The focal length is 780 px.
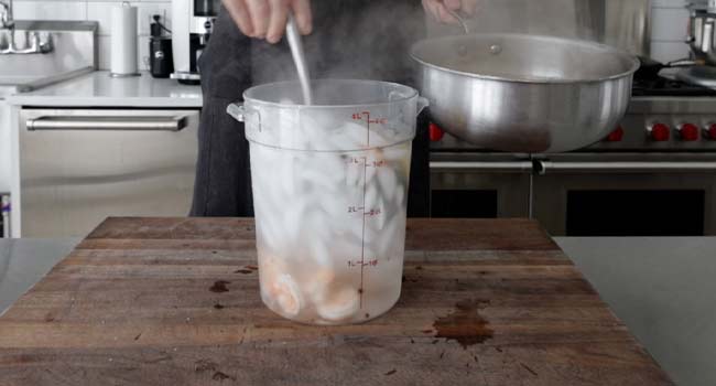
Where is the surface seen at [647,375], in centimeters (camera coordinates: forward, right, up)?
(57, 21, -13)

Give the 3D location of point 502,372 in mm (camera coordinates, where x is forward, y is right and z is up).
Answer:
(579, 108, -134)

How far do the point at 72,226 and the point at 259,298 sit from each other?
51.5 inches

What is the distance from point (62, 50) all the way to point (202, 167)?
130 centimetres

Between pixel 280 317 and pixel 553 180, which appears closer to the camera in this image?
pixel 280 317

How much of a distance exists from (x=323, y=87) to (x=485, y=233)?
0.29 meters

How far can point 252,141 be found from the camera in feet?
2.25

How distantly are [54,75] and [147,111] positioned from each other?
1.36 feet

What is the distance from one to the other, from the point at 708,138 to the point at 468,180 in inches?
22.9

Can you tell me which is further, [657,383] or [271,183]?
[271,183]

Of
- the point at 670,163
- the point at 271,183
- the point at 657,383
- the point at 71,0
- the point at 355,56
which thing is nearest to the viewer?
the point at 657,383

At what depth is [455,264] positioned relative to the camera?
82 cm

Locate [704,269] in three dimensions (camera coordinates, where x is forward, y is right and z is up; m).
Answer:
(0.88, 0.39, -0.09)

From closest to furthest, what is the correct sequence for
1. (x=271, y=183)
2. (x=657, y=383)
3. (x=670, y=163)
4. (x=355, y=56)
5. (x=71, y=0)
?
1. (x=657, y=383)
2. (x=271, y=183)
3. (x=355, y=56)
4. (x=670, y=163)
5. (x=71, y=0)

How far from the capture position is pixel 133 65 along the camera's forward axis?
220 centimetres

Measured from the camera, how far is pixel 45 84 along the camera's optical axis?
1934 mm

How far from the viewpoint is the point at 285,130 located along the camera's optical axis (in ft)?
2.10

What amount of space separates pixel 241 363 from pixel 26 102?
142 cm

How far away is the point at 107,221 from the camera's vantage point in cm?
94

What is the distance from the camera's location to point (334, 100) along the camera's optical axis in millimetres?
774

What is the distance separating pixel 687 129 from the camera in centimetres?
183

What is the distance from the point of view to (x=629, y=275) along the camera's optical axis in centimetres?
86

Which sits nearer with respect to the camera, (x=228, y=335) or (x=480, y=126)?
(x=228, y=335)
